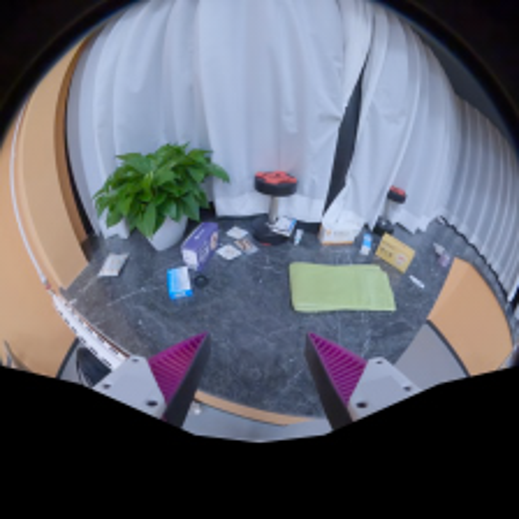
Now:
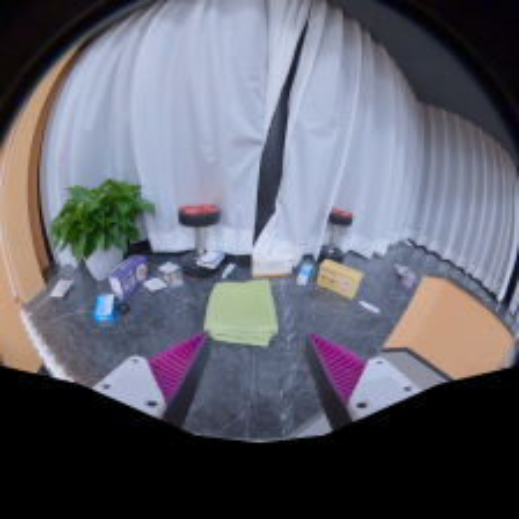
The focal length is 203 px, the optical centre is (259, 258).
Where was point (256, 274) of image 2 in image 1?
[325, 242]
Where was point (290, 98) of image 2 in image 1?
[364, 81]
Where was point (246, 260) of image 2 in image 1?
[315, 227]
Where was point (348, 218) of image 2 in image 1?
[402, 196]
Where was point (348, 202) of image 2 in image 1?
[403, 181]
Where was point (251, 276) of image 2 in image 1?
[320, 243]
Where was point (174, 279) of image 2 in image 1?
[247, 245]
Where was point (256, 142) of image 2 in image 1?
[336, 119]
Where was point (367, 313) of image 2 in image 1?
[415, 288]
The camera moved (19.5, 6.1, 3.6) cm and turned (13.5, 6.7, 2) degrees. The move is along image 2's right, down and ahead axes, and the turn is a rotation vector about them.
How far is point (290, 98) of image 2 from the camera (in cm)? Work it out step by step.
Same point in image 1: (364, 81)
Lens distortion: too large to triangulate
Depth ≈ 59.5 cm
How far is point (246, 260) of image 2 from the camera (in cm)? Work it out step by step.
Same point in image 1: (315, 227)
Lens distortion: small
Without the rotation = (315, 227) rotated by (-13.5, -6.7, -2) degrees = (289, 274)
Parallax in x = 289 − 246 = 43 px
Pixels from centre = 289 − 259 = 30 px
Depth = (focal length × move right − pixels from centre × move ahead) ÷ parallax = (203 × 19.5 − 30 × 3.6) ÷ 43 = (3958.5 − 108) ÷ 43 = 3850.5 ÷ 43 = 89.5 cm
